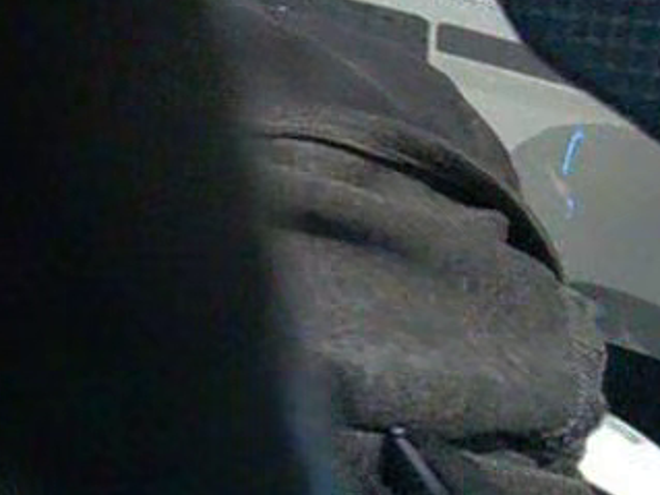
What is the distance between the camera and the spot at pixel (485,297)? Roughly is fine. Answer: 5 inches
What is the distance between the camera and the spot at pixel (497,311)? Roughly is fine. Answer: 5 inches
What is the distance between the camera and the spot at pixel (462,266)? Roughly is fine. Answer: 5 inches
What is the distance between the camera and the spot at pixel (483,423)? Roughly is fine. Answer: 5 inches
